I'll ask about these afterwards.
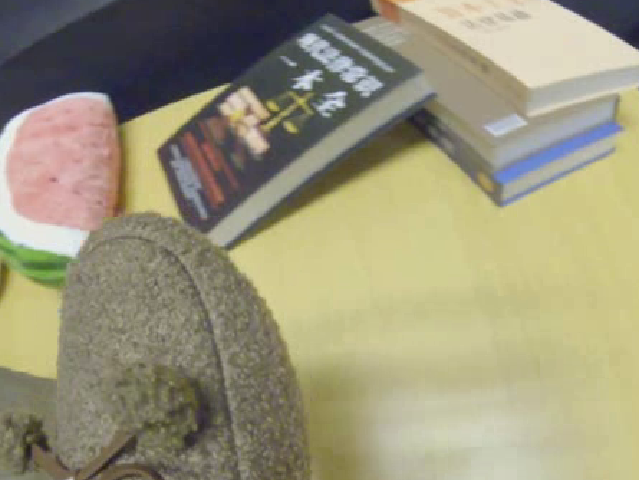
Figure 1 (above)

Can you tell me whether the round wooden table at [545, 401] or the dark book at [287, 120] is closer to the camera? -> the round wooden table
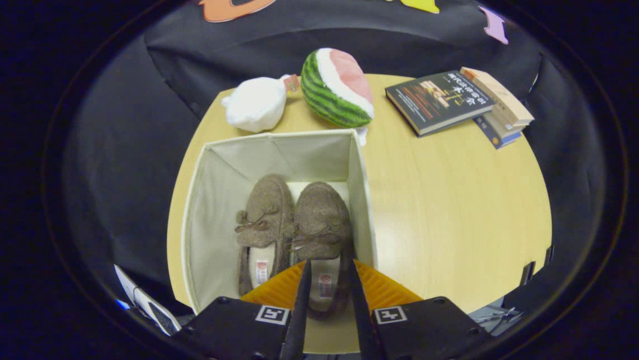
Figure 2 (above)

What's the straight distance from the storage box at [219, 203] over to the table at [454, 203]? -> around 41.3 cm
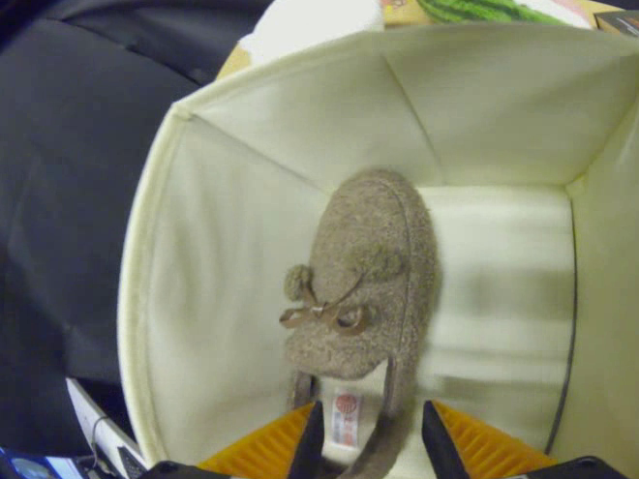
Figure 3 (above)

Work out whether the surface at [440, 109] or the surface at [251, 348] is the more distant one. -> the surface at [251, 348]
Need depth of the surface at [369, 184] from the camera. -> around 17.7 cm
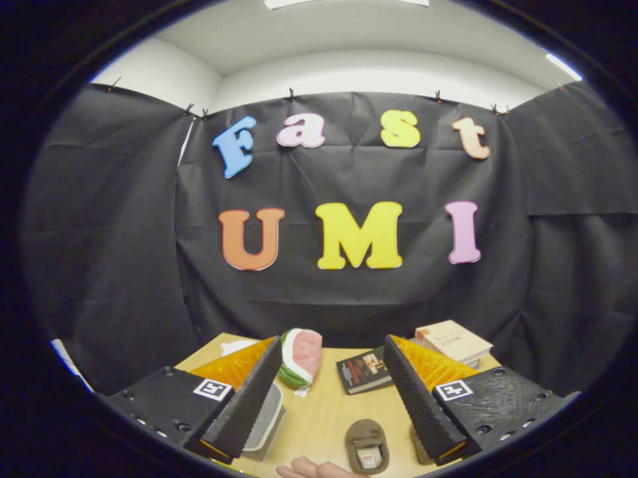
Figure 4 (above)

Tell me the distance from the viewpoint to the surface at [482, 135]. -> around 74.3 cm
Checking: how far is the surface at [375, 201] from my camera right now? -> around 85.0 cm
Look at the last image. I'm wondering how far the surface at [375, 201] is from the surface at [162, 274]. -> around 111.7 cm
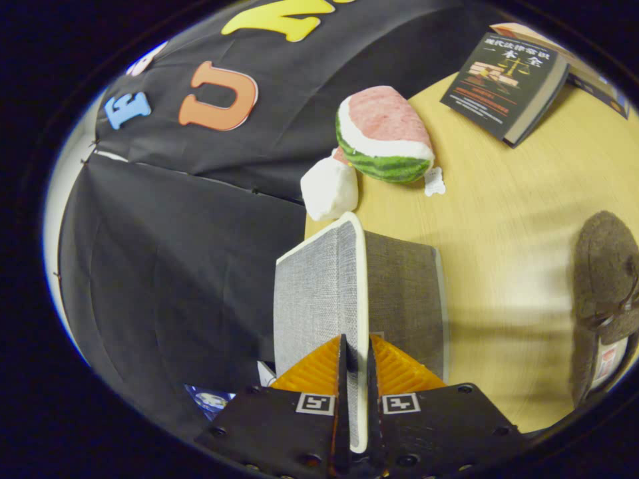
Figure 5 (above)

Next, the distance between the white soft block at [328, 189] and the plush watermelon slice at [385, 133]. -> around 18.3 cm
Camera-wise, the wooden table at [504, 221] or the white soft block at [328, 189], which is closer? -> the wooden table
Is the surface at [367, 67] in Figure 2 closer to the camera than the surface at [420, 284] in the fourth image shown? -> yes
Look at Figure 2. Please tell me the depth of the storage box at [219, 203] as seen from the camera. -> around 21.8 cm
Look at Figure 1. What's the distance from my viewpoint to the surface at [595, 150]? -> around 39.7 cm
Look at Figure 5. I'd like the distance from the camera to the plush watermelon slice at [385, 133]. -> around 26.9 cm
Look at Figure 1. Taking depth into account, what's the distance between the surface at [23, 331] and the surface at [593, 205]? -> around 64.0 cm
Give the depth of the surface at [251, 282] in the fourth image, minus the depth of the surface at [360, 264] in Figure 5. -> 79.5 cm
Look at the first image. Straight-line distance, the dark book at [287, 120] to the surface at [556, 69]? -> around 23.9 cm
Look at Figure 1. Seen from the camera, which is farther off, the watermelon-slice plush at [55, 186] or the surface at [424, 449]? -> the watermelon-slice plush at [55, 186]
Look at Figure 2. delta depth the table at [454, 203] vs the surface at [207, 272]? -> around 12.3 cm
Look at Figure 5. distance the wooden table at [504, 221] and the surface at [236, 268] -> around 99.2 cm
